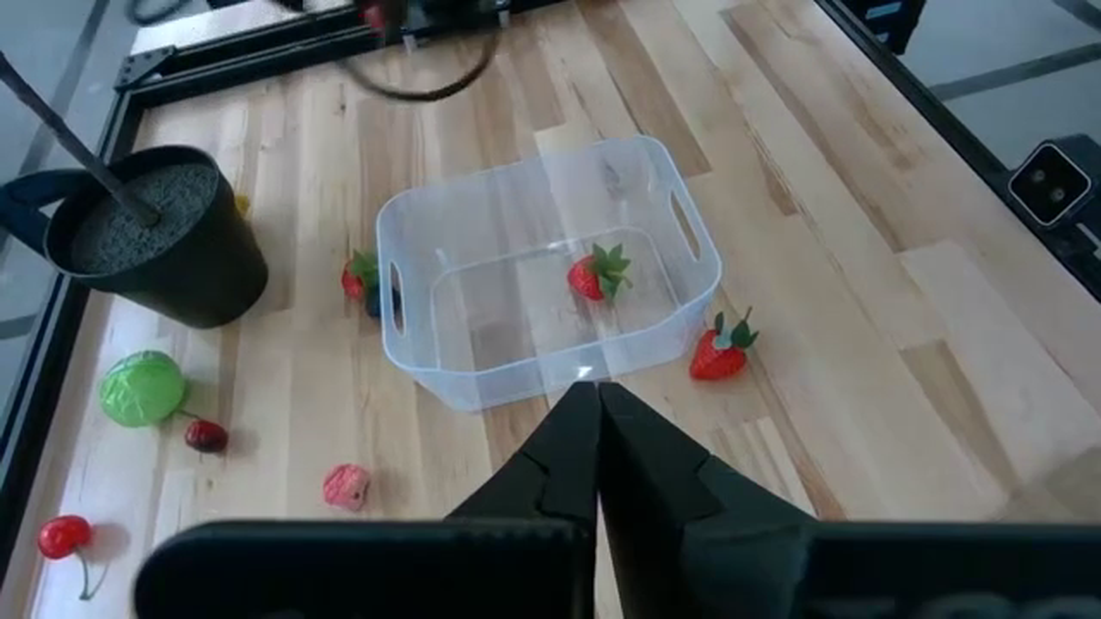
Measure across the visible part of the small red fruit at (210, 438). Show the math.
Physical size ≈ 2.6 cm
Edge pixels: (186, 430), (225, 443)
Apparent size = √((225 − 186)² + (443 − 430)²) = 41 px
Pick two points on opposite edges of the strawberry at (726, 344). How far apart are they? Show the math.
Physical size ≈ 2.7 cm
Edge pixels: (703, 335), (744, 352)
Apparent size = √((744 − 703)² + (352 − 335)²) = 44 px
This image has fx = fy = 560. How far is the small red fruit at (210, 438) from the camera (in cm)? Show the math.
Depth = focal length × physical size / apparent size = 560 × 2.6 / 41 = 35.5 cm
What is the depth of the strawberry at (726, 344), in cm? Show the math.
Depth = focal length × physical size / apparent size = 560 × 2.7 / 44 = 34.4 cm
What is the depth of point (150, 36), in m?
0.673
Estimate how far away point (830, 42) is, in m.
0.516
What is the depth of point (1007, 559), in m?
0.036
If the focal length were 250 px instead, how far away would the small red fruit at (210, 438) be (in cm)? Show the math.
Depth = focal length × physical size / apparent size = 250 × 2.6 / 41 = 15.9 cm
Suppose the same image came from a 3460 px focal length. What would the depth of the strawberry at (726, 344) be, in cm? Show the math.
Depth = focal length × physical size / apparent size = 3460 × 2.7 / 44 = 212.3 cm
